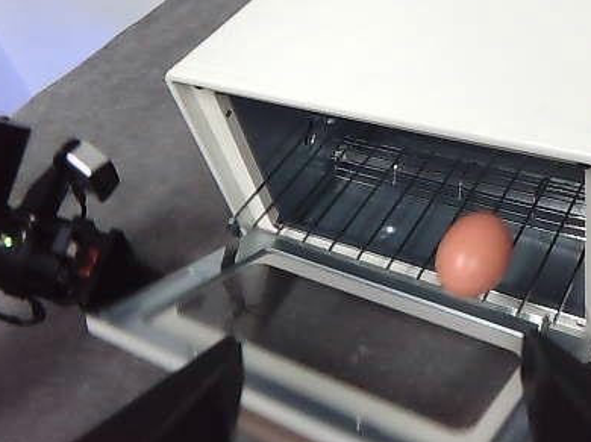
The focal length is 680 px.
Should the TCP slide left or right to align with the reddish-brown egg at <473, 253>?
right

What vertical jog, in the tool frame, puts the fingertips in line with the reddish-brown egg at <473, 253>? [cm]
down: 11.9 centimetres

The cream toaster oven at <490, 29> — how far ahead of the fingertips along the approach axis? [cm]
32.8 centimetres

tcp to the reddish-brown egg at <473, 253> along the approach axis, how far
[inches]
11.0 inches

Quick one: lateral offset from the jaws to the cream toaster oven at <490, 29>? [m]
right: 0.068 metres

